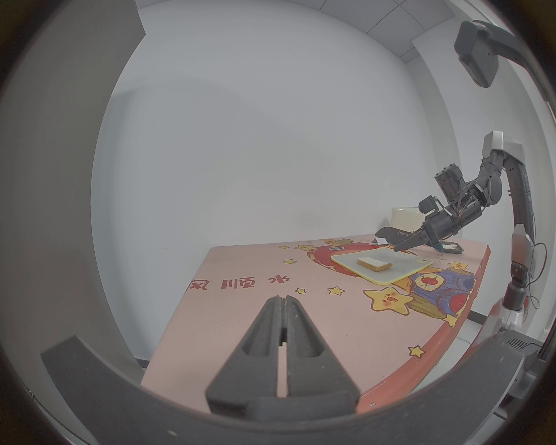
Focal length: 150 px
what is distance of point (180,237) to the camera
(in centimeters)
54.7
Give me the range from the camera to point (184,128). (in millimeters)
513
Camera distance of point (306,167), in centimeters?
67.8
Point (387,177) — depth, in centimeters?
83.6
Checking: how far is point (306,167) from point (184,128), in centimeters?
58.1
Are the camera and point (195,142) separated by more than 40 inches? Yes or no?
No
